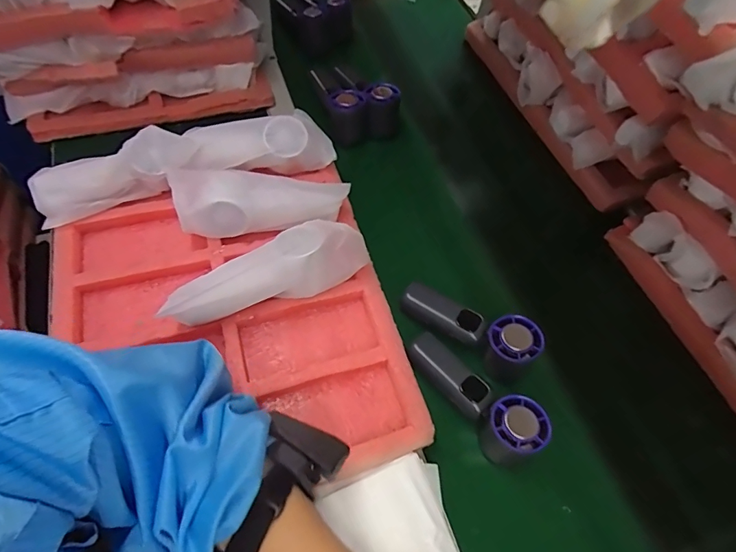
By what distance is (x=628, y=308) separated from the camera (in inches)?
26.83

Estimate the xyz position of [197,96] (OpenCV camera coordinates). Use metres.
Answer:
(-0.255, -0.266, 0.618)

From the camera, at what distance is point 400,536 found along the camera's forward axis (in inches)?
14.12

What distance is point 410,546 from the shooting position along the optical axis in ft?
1.169

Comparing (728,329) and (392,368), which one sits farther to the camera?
(728,329)

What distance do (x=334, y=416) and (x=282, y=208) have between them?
0.229m

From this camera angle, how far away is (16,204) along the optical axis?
0.751 metres

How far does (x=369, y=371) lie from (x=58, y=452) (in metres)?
0.280

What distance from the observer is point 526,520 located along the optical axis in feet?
1.584

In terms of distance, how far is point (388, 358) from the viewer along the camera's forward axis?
43.2 centimetres

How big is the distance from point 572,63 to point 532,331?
430 mm

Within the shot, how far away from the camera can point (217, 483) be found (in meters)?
0.281

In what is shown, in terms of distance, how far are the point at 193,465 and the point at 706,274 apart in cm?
57.9

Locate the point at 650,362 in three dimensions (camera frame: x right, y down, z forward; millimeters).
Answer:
(427, 131, 669)

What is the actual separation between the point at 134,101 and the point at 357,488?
59.9cm

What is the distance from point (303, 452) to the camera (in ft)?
1.083

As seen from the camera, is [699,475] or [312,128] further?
[699,475]

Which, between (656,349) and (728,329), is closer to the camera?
(728,329)

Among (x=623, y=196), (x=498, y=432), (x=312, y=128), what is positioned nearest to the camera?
(x=498, y=432)

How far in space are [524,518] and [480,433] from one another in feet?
0.422

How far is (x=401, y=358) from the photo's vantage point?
0.430 meters

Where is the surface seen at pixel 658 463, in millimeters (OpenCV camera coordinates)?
(422, 274, 644)

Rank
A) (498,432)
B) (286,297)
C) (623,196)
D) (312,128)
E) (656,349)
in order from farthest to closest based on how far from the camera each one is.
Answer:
(656,349), (623,196), (312,128), (286,297), (498,432)
